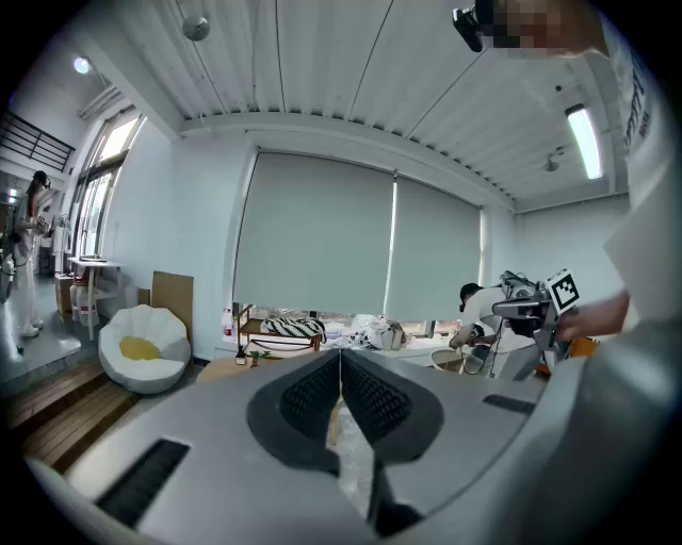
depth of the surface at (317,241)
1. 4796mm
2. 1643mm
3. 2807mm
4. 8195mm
2
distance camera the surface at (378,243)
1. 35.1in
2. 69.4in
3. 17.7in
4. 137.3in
2
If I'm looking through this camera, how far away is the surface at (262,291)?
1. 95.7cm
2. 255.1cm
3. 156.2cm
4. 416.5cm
3
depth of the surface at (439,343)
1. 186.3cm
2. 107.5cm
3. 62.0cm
1
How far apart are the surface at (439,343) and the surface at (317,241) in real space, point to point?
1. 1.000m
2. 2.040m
2
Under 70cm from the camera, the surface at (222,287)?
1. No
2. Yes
1
